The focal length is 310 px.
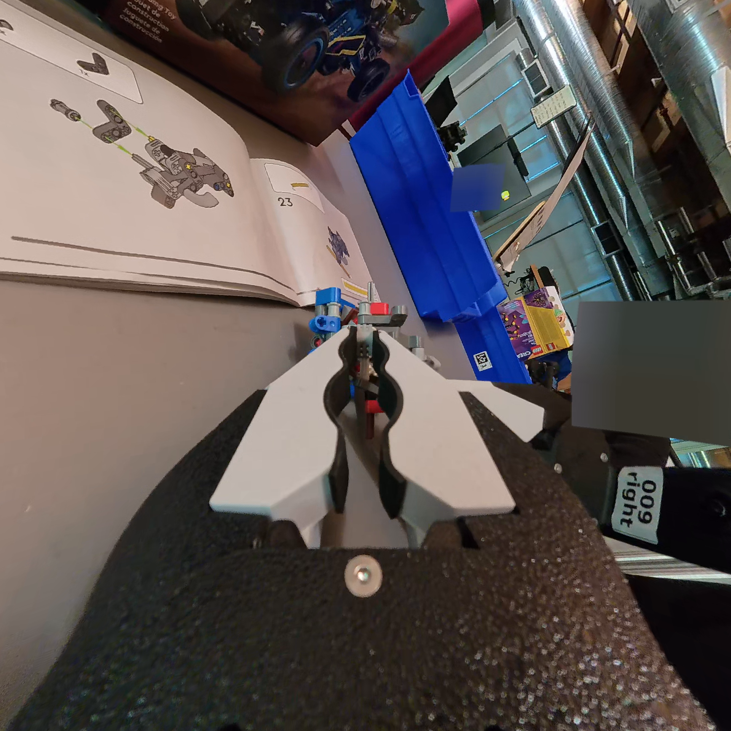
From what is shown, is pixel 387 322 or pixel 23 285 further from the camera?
pixel 387 322

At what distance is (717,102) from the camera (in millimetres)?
2384

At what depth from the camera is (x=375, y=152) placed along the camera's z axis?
0.403 m

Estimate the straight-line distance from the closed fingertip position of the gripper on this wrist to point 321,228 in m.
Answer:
0.117

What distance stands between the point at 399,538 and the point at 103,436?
0.167m

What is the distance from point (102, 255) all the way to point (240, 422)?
7.4 cm

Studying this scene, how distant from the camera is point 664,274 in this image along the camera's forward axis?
15.552ft

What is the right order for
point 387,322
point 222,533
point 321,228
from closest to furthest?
point 222,533 < point 387,322 < point 321,228

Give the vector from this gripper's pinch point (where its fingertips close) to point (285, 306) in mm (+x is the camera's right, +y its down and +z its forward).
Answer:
(-47, -20, 27)

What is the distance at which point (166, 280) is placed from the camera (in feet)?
0.373

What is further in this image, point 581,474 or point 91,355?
point 581,474

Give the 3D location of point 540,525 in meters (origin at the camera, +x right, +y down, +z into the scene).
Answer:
(0.035, 0.032, 0.061)

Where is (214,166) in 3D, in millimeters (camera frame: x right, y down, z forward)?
(-73, -97, 149)

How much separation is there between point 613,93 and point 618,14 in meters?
0.782

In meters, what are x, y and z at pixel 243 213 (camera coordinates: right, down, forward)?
(-0.062, -0.077, 0.155)

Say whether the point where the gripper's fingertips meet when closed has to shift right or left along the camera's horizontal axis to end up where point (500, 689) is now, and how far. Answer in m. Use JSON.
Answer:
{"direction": "right", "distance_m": 0.017}

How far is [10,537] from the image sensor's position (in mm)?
68

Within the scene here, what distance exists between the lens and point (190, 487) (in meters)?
0.068

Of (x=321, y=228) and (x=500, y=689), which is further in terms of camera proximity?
(x=321, y=228)

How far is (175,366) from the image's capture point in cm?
11.3

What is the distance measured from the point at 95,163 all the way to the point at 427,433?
0.472ft

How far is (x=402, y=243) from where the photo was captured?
40.5 centimetres

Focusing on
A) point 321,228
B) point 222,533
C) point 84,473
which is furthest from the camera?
point 321,228

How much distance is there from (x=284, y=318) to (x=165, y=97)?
0.364 feet

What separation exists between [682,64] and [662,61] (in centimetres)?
21.9

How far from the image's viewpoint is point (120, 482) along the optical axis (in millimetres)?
88

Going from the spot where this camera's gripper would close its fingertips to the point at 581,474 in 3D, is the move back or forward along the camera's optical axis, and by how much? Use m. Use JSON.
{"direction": "forward", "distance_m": 0.034}
